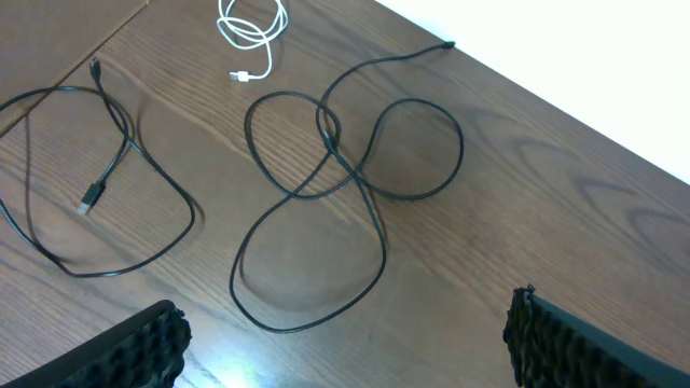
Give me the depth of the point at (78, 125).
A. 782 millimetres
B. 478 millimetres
B

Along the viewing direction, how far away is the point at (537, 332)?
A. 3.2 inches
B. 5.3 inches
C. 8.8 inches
A

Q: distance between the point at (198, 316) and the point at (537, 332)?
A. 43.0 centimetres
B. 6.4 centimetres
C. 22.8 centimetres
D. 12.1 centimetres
A

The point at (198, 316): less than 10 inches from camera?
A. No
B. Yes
A

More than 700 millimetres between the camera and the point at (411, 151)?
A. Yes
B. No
B

